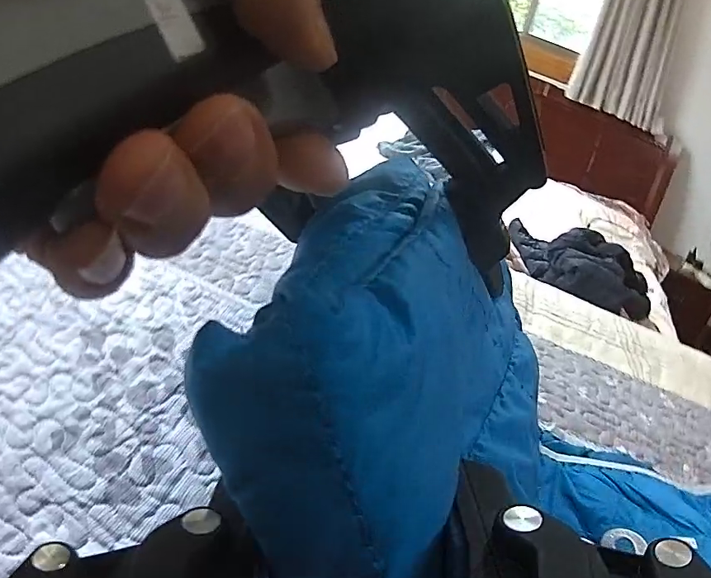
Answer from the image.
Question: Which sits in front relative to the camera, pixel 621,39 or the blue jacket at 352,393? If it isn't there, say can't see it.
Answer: The blue jacket at 352,393.

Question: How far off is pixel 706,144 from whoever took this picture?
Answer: Around 7.6 feet.

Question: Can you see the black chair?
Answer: No.

